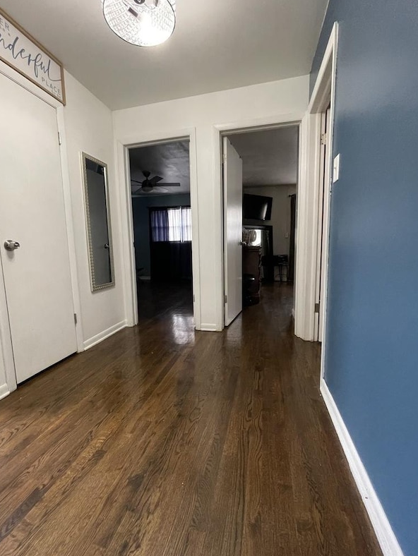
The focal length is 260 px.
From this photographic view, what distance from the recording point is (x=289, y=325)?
2868mm

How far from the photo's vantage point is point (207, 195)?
2.58 m

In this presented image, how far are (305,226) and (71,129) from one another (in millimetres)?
2192

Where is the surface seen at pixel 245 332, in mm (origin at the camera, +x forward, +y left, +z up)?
(2658, -374, -569)

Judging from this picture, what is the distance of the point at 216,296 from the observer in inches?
107

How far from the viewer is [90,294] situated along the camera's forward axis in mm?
2393

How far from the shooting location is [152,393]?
1.61 meters

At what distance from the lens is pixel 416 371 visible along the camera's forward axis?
63 centimetres

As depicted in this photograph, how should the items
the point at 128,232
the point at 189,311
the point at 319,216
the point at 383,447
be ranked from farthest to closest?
the point at 189,311 → the point at 128,232 → the point at 319,216 → the point at 383,447

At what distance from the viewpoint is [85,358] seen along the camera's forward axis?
214cm

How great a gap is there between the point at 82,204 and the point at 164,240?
4.36 m

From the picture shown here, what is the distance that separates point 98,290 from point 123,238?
677mm

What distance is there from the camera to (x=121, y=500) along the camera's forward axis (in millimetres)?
922

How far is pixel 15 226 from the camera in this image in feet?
5.50

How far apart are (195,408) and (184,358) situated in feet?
2.25

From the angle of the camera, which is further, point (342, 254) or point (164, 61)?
point (164, 61)

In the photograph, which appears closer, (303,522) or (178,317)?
(303,522)

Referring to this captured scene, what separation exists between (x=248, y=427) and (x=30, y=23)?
2767 mm

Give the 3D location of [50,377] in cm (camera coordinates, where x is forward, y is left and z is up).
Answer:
(184, 116, -72)

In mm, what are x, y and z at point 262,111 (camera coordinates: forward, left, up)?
(2350, -483, 1517)

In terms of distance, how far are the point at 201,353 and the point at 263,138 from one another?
2.95m

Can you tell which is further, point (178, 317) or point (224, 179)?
point (178, 317)

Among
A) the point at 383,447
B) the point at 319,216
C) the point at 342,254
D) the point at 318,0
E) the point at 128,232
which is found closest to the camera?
the point at 383,447
